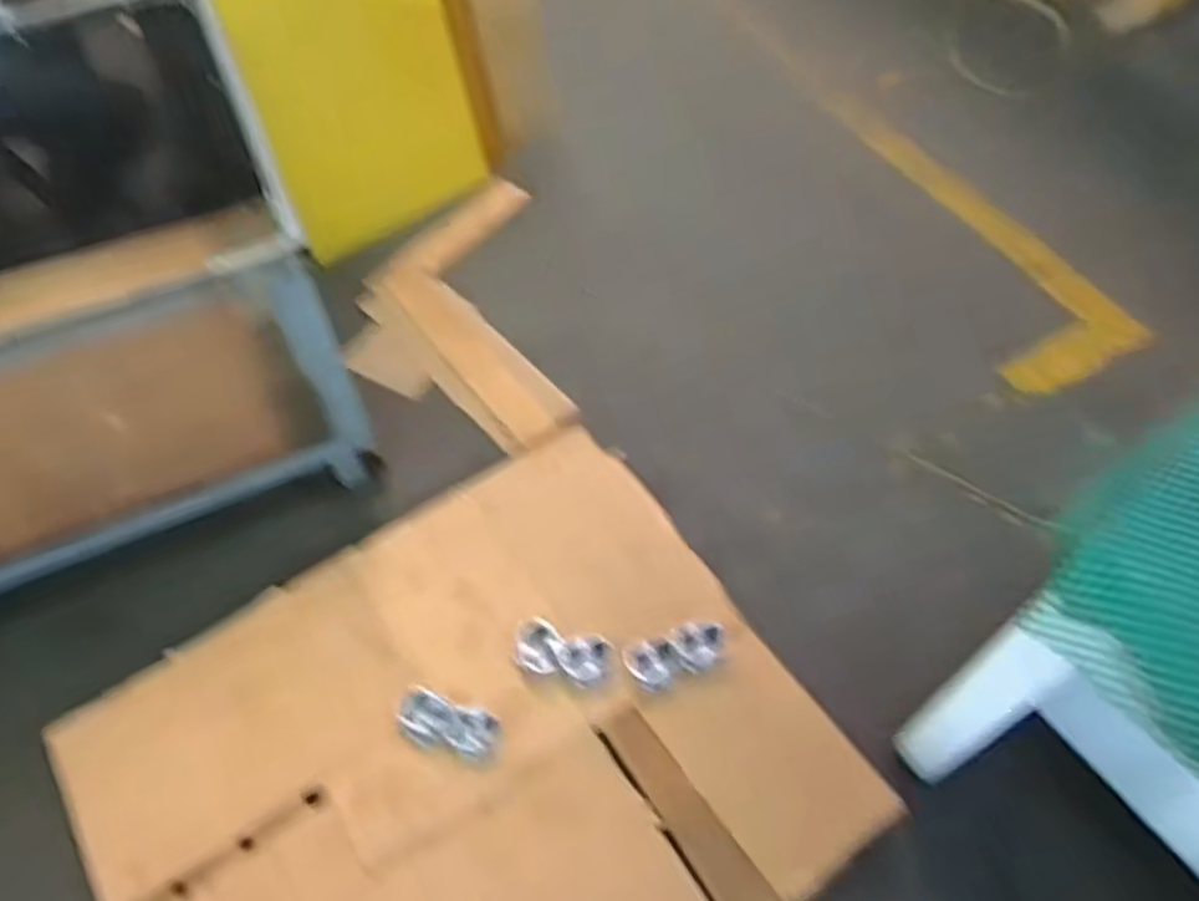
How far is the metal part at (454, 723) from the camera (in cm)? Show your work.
Endpoints: (397, 707), (497, 743)
Actual size ~ 15.9 cm
Size in the image = sqrt((497 - 397)**2 + (743 - 707)**2) = 106 px
Focal length ~ 870 px
Depth = focal length * actual size / size in the image = 870 * 15.9 / 106 = 130.5 cm
